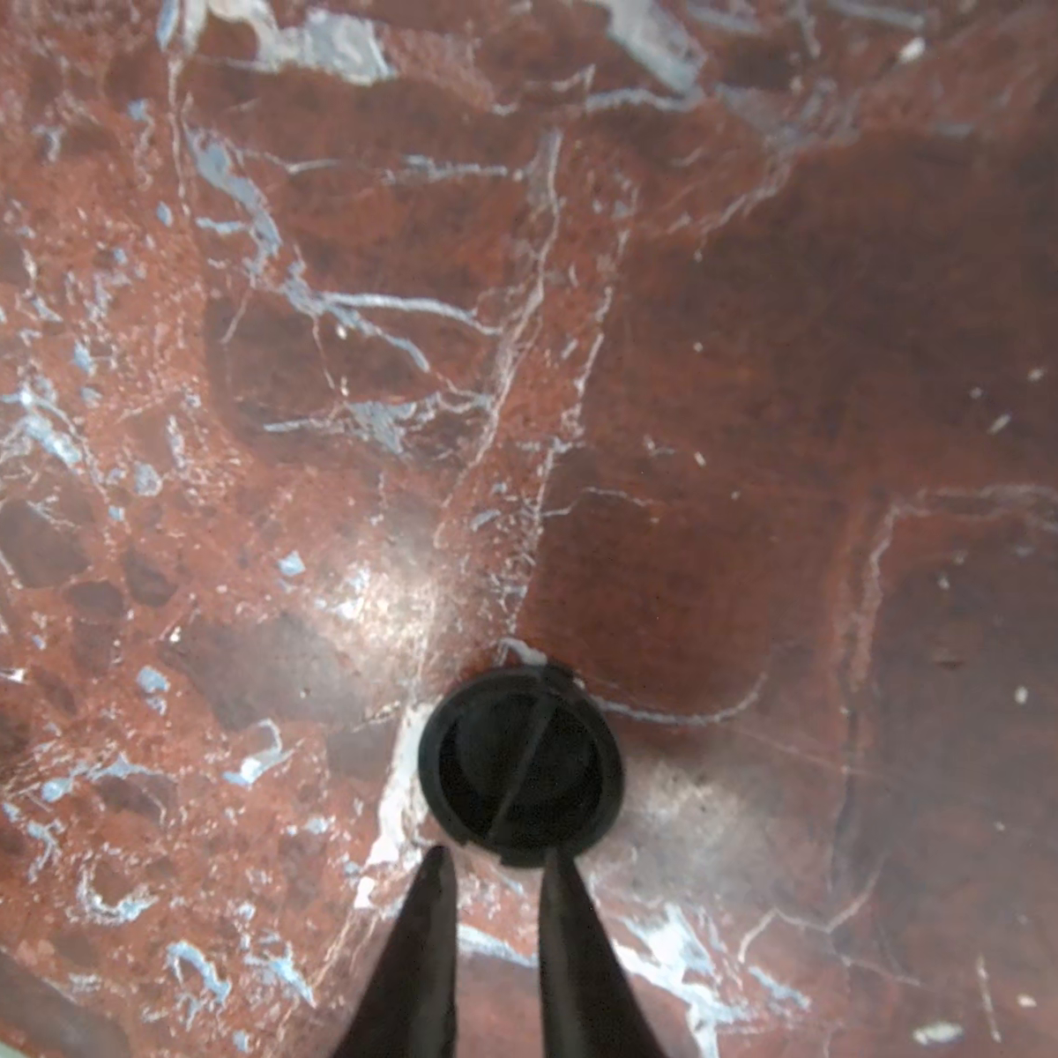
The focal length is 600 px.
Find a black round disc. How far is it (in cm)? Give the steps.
Location: (520, 762)
Opposite edges: (431, 809), (609, 728)
Size in pixels = √((609 − 431)² + (809 − 728)²) = 196 px
Physical size ≈ 3.4 cm
Depth = focal length × physical size / size in pixels = 600 × 3.4 / 196 = 10.4 cm
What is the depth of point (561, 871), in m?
0.09
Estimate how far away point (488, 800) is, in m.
0.11
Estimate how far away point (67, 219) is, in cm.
10.0
